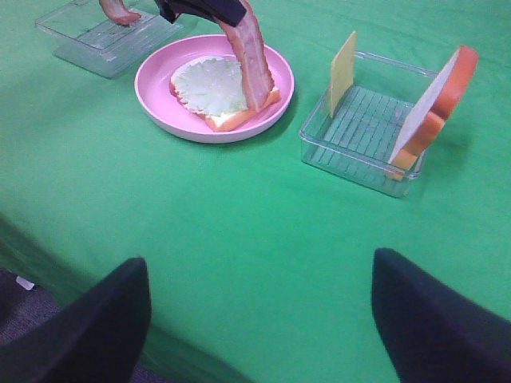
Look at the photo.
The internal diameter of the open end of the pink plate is 19.9 cm.
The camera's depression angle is 52°.
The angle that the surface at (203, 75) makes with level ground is 9°.
